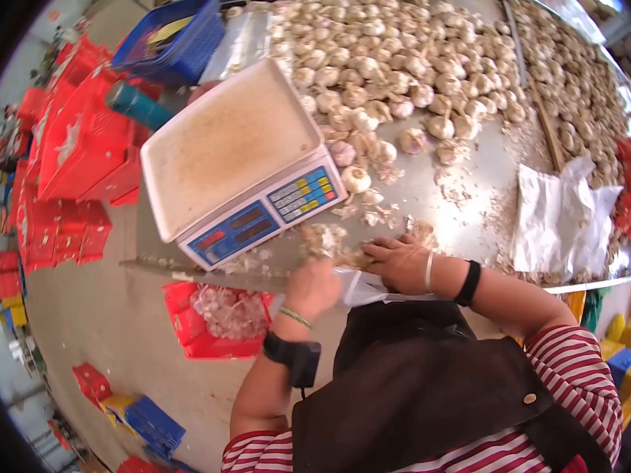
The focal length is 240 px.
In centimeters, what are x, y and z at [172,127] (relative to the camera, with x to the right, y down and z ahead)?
(-28.5, -21.3, 37.9)

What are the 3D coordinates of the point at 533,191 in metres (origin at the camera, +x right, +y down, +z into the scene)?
(0.502, -0.108, 0.383)

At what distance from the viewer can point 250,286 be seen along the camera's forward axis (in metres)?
0.488

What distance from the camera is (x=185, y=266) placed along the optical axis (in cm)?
52.7

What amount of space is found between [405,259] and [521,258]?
1.076ft

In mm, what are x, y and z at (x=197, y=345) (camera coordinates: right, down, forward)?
(-648, 581, 1101)

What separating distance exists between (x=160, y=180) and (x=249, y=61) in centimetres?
35.3

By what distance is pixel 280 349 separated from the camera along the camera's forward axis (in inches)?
12.00

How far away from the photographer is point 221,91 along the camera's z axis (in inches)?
14.66

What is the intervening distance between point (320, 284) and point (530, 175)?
1.807 feet

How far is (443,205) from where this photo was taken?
43.8 cm

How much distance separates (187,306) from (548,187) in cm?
157.9

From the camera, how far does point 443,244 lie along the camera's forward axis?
44.8 centimetres

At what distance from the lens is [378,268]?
1.377 ft

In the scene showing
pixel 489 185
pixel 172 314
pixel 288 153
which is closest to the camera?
pixel 288 153

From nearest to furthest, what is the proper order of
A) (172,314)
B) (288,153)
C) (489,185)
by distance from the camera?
1. (288,153)
2. (489,185)
3. (172,314)

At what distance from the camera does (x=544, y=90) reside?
0.331m

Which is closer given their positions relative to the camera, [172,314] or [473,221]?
[473,221]

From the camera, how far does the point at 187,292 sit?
1.208m

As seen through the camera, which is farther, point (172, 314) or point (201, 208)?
point (172, 314)

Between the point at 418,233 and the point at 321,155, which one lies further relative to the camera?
the point at 418,233

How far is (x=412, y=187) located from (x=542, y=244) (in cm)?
36.9

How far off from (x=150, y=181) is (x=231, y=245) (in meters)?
0.212
